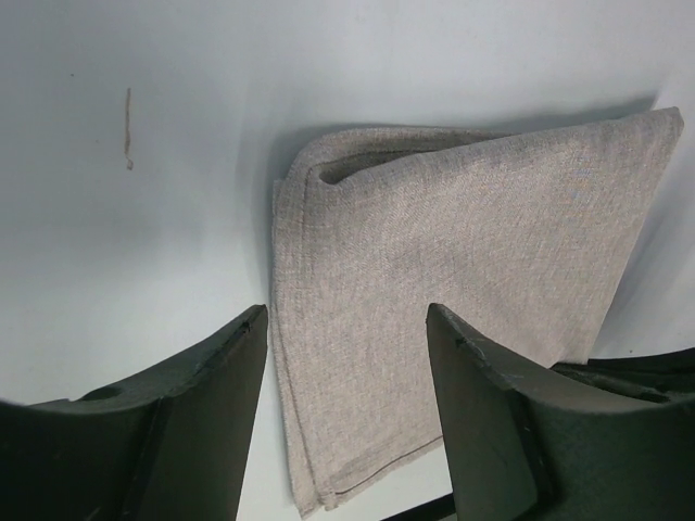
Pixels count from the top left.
Input: Find the depth of the spot at pixel [242, 402].
Output: About 12 cm
Input: Find the depth of the spot at pixel [414, 23].
Output: About 15 cm
Input: Find the depth of the spot at pixel [109, 310].
Output: About 15 cm
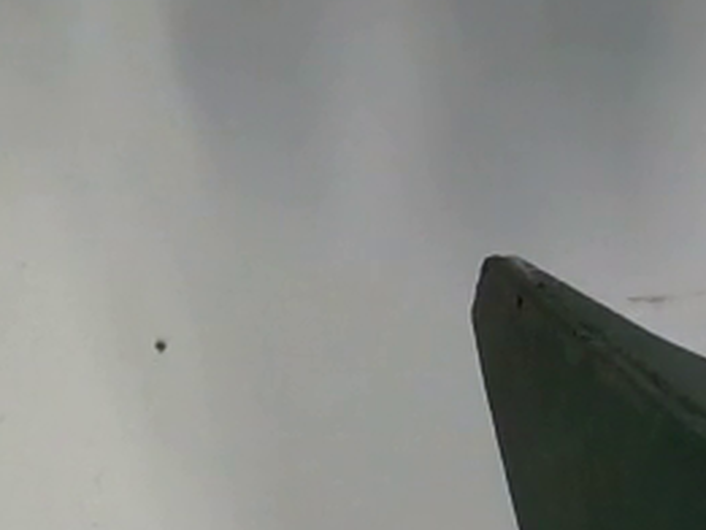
Input: Find the depth of the spot at pixel [60, 431].
Output: About 27 cm
Input: Find the depth of the spot at pixel [296, 233].
Output: About 23 cm
Input: Find the depth of the spot at pixel [290, 455].
Output: About 25 cm
